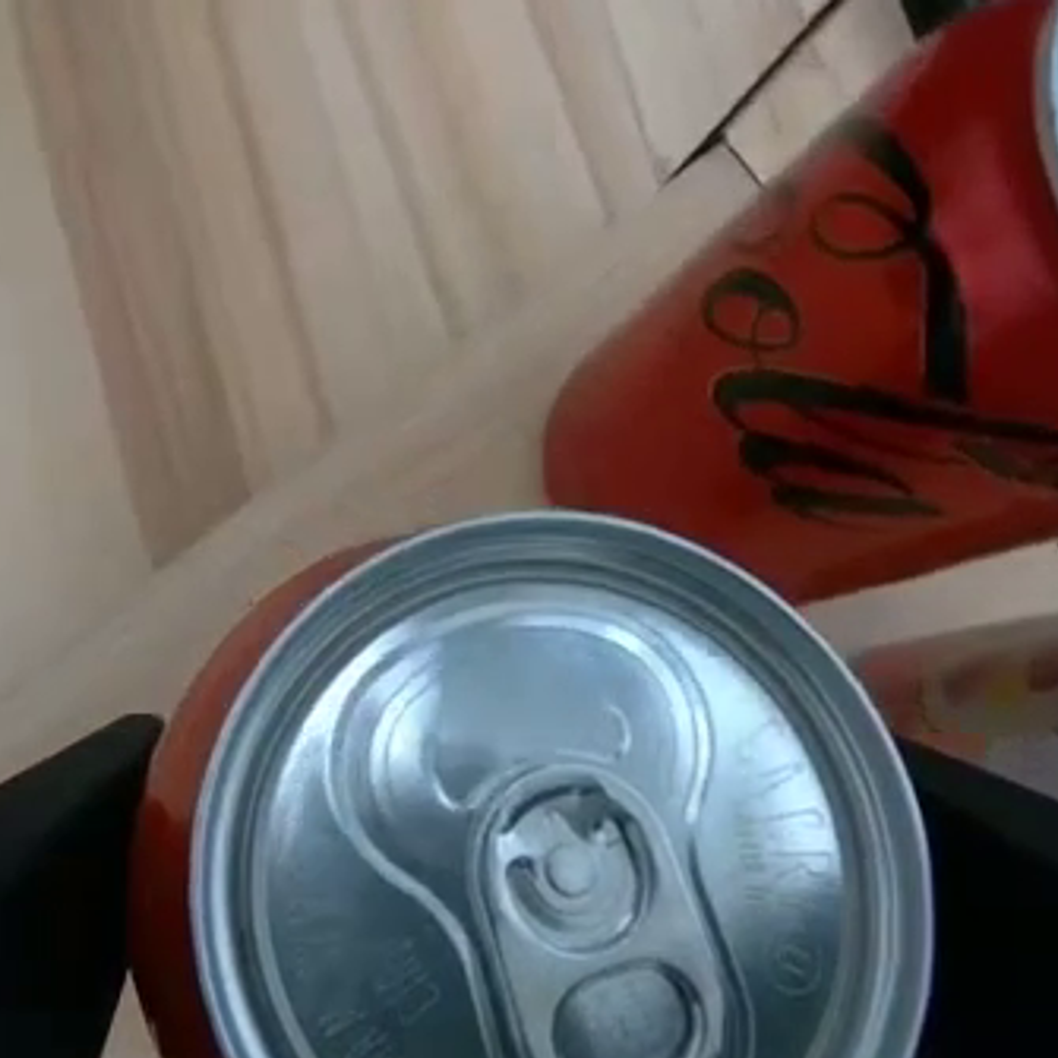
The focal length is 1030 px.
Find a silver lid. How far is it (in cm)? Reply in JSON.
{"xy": [563, 873], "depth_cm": 7.5}
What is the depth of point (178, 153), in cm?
25.8
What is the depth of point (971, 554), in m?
0.137
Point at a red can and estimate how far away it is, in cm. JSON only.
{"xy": [1046, 301], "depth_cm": 10.2}
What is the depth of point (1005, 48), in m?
0.105
